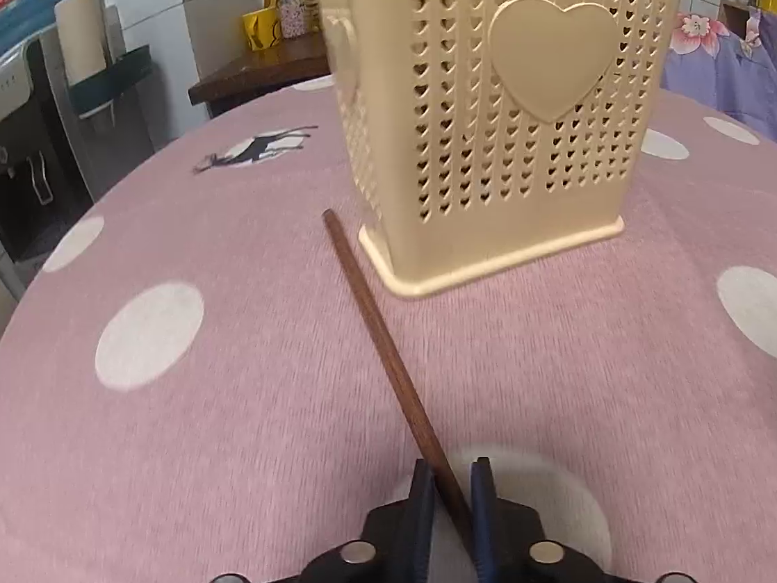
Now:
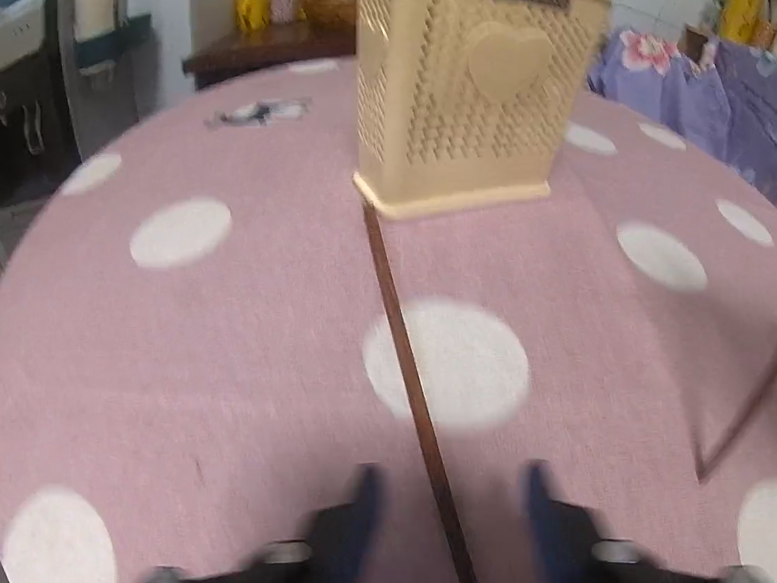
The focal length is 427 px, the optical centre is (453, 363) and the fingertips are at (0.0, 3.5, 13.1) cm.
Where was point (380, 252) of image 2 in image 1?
[396, 363]
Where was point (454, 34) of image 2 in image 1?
[464, 19]
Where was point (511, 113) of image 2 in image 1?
[567, 129]
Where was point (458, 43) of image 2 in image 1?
[473, 33]
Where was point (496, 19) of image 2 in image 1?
out of view
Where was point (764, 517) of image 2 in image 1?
out of view
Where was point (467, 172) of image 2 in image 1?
[510, 218]
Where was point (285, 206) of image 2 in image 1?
[271, 290]
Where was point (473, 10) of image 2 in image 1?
out of view
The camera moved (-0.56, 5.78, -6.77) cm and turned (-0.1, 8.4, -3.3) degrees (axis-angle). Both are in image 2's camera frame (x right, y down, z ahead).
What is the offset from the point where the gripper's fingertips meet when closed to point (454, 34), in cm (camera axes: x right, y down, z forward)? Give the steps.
Match in image 1: (464, 19)
Lens distortion: too large to triangulate
Depth by eye ~ 16.2 cm
Right of the camera ~ 0.0 cm
Down from the camera ~ -16.0 cm
Offset = (right, down, depth) - fingertips = (0.0, -16.0, 16.2) - (0.0, 3.5, 13.1) = (0.0, -19.5, 3.1) cm
Between the fingers? no
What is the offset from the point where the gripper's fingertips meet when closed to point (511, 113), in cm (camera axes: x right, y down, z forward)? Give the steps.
Match in image 1: (567, 129)
Lens distortion: too large to triangulate
Depth by eye ~ 22.0 cm
Right of the camera ~ 3.5 cm
Down from the camera ~ -14.8 cm
Offset = (right, down, depth) - fingertips = (3.5, -14.8, 22.0) - (0.0, 3.5, 13.1) = (3.5, -18.3, 8.9) cm
Between the fingers? no
